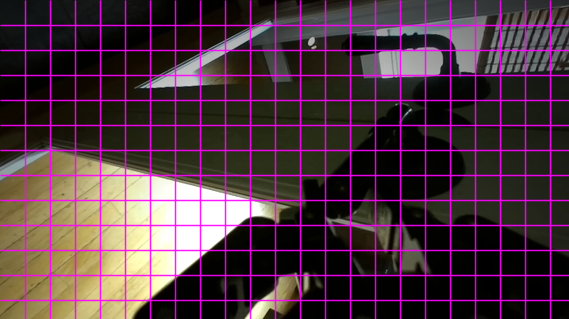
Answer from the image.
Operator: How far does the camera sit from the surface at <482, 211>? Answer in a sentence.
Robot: Its depth is about 19.7cm.
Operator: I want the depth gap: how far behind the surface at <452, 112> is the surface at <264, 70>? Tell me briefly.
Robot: 120.8cm farther.
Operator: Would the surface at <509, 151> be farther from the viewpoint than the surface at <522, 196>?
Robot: Yes.
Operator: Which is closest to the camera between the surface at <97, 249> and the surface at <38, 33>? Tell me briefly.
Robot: the surface at <38, 33>
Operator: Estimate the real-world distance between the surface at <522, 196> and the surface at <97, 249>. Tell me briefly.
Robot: Roughly 111.7cm.
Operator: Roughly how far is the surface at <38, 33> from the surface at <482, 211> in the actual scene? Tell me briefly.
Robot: About 100.5cm.
